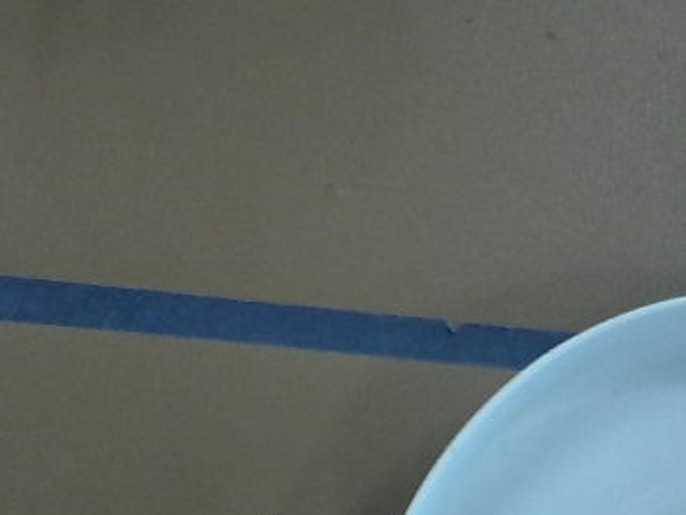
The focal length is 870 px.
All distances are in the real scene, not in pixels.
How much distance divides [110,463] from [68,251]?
0.047 m

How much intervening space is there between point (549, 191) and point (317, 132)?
57mm

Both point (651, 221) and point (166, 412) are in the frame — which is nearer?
point (166, 412)

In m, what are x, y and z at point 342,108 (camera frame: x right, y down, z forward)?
(0.000, -0.036, 0.212)

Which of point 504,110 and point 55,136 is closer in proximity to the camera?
point 55,136

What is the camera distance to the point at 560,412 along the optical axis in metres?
0.183

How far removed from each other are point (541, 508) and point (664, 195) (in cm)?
8.5

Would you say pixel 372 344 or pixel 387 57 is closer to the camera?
pixel 372 344

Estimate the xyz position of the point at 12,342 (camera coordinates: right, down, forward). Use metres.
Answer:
(-0.070, 0.018, 0.181)

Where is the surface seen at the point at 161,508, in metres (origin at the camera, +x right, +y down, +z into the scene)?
(-0.037, 0.052, 0.176)

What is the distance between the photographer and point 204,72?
0.683 feet

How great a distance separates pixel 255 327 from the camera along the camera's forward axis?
7.54 inches

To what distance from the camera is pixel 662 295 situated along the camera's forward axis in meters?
0.212

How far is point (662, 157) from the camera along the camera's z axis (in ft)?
0.731

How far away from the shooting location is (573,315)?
0.676ft

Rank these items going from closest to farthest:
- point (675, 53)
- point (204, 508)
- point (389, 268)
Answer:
point (204, 508) < point (389, 268) < point (675, 53)

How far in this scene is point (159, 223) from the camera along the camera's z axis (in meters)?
0.195

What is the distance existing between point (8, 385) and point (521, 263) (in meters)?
0.118

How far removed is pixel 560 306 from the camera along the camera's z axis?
0.206 meters

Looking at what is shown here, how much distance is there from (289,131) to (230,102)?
15mm

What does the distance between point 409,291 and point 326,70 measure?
58 millimetres

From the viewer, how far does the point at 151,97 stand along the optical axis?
0.204 metres

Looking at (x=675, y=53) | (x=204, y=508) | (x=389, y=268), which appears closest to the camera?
(x=204, y=508)
